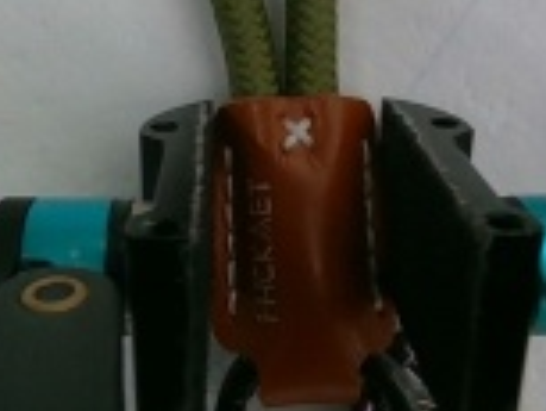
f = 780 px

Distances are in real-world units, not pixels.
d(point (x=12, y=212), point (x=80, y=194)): 3 centimetres
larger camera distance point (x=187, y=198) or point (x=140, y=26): point (x=140, y=26)
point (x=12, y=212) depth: 8 centimetres
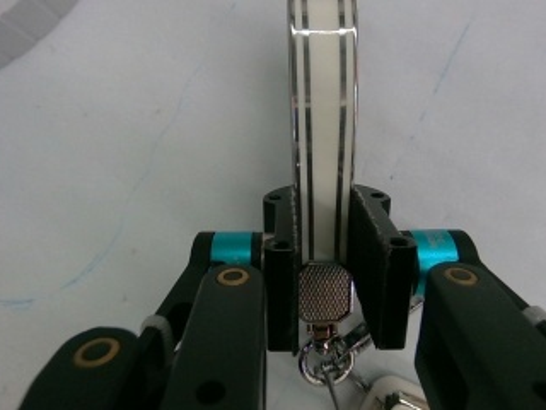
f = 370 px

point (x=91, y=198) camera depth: 12 centimetres
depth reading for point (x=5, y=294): 12 centimetres
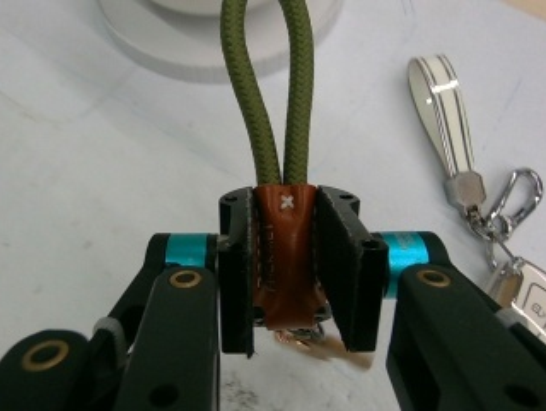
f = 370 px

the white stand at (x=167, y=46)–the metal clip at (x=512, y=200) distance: 21 centimetres
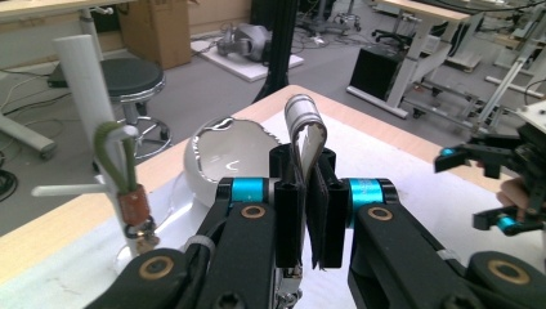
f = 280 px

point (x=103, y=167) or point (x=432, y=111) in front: point (x=103, y=167)
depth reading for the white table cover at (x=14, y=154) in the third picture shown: 20 centimetres
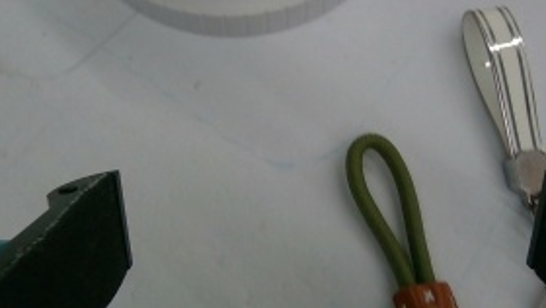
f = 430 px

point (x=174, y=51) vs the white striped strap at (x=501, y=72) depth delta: 3 centimetres
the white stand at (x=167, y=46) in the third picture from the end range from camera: 22 centimetres
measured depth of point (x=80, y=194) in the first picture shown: 11 centimetres
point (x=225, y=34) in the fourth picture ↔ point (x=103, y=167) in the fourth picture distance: 255 centimetres
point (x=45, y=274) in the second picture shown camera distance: 12 centimetres
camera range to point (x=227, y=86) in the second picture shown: 12 centimetres
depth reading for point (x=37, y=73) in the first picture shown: 11 centimetres
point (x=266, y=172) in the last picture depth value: 19 centimetres
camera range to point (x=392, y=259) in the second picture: 7 centimetres
